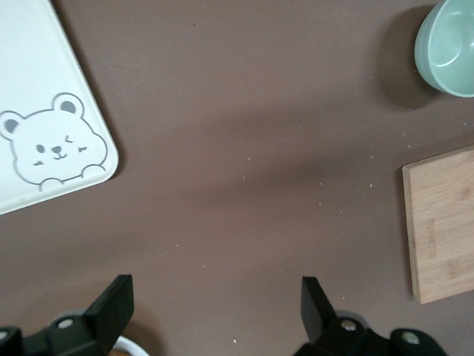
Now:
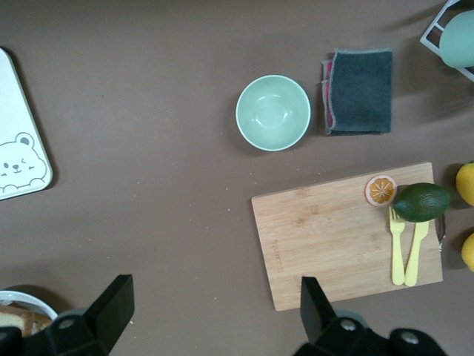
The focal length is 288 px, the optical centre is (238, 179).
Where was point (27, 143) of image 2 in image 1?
[73, 110]
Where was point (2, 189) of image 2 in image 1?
[38, 186]
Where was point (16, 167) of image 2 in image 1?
[58, 150]
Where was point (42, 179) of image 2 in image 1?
[101, 165]
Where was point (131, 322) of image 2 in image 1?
[234, 340]
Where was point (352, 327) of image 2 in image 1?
on the gripper
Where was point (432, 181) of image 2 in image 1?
out of view
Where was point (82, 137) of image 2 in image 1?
[162, 95]
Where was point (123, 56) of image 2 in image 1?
out of view
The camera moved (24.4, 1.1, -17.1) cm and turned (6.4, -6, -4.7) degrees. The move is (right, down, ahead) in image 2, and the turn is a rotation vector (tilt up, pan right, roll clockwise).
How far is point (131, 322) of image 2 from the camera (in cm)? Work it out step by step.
In image 1: (234, 340)
Lens distortion: small
Corrected for the turn = (234, 340) rotated by (-6.4, 6, 4.7) degrees = (249, 386)
Shift in x = 249 - 131 = 118 px
Pixels from centre = 249 - 238 = 11 px
Depth = (focal length × move right - pixels from centre × move ahead) / shift = (288 × 24.4 - 11 × (-17.1)) / 118 = (7027.2 - (-188.1)) / 118 = 7215.3 / 118 = 61.1 cm
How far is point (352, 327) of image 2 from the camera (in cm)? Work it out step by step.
In image 1: it moves with the camera, so can't triangulate
Depth ≈ 10.2 cm
